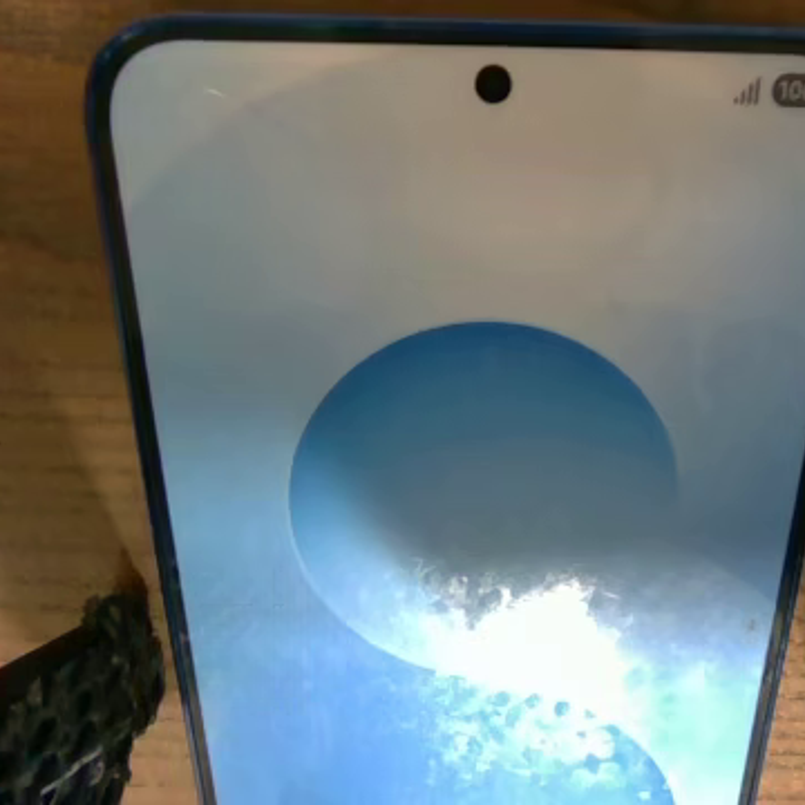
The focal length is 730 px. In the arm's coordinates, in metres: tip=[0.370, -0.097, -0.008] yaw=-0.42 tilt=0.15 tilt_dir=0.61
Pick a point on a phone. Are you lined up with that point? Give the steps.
Phone: at (486, 233)
Going straight down, the gripper lands at: (488, 658)
Gap right in the image ~ 0.000 m
Gap up in the image ~ 0.055 m
Image right, in the arm's axes = (cos(yaw), sin(yaw)) = (cos(-0.42), sin(-0.42)) = (0.913, -0.408)
Image up, in the arm's axes = (-sin(yaw), cos(yaw)) = (0.408, 0.913)
Move = gap right * image right + gap up * image up = 0.000 * (0.913, -0.408) + 0.055 * (0.408, 0.913) = (0.022, 0.050) m
Goal = tip + move = (0.370, -0.097) + (0.022, 0.050) = (0.392, -0.047) m
Distance to move = sqrt(0.022**2 + 0.050**2) = 0.055 m
Lined up (within 0.02 m)? 0.055 >= 0.02, so no
